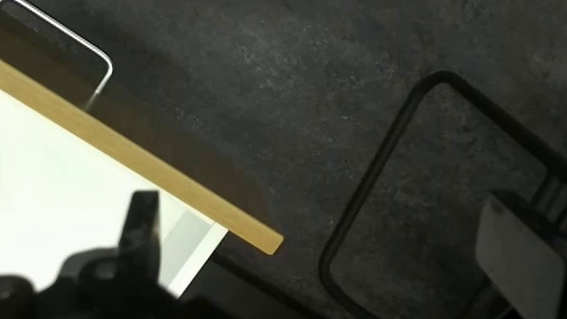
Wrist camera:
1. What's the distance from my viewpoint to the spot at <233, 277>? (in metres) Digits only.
1.19
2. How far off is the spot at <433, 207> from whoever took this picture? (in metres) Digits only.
1.37
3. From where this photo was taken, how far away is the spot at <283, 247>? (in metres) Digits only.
1.31
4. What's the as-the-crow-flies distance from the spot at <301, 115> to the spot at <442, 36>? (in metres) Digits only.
0.32
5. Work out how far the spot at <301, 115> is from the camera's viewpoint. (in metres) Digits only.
1.24
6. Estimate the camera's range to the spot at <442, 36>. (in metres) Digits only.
1.26
